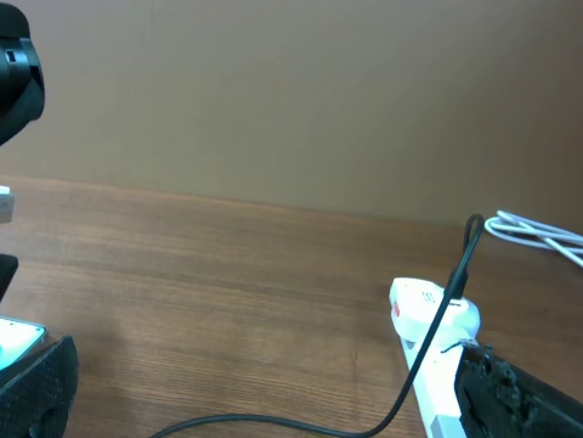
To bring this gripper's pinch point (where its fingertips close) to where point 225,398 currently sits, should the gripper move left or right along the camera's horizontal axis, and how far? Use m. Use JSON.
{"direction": "left", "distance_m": 0.045}

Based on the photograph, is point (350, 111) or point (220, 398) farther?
point (350, 111)

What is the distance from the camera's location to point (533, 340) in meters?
0.411

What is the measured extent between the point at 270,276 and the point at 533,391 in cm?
38.9

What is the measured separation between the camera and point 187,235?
51.5 cm

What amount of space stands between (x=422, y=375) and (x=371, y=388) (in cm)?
4.2

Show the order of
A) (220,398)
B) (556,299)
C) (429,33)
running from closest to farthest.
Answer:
(220,398)
(556,299)
(429,33)

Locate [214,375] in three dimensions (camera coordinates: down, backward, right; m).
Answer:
(0.127, -0.317, -0.063)

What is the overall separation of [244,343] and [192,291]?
92 mm

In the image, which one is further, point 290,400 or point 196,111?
point 196,111

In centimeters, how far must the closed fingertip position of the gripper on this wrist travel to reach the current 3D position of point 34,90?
22.9

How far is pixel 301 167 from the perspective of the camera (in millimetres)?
616

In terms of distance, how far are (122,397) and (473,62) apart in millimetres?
571

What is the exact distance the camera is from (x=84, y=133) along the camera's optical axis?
1.963 ft

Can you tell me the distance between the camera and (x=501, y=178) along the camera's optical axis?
2.023ft

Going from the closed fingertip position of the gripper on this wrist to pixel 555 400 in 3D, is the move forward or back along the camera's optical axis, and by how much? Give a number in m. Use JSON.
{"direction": "back", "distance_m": 0.025}

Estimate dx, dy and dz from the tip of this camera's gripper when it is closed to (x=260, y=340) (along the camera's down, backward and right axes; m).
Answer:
(0.076, -0.265, -0.023)

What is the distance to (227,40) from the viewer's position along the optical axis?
53.9 centimetres

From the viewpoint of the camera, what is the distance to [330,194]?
2.082 ft

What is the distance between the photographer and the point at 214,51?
21.44 inches

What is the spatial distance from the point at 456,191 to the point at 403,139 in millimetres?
122

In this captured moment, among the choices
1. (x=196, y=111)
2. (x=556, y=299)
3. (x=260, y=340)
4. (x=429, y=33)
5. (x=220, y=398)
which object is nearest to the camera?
(x=220, y=398)

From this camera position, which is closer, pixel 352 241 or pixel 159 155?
pixel 352 241

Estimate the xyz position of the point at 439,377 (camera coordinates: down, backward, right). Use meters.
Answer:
(0.125, -0.316, 0.116)

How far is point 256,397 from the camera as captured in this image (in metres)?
0.303

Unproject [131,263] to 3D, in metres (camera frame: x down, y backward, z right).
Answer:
(0.051, -0.442, -0.183)

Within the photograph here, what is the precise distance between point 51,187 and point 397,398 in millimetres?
574
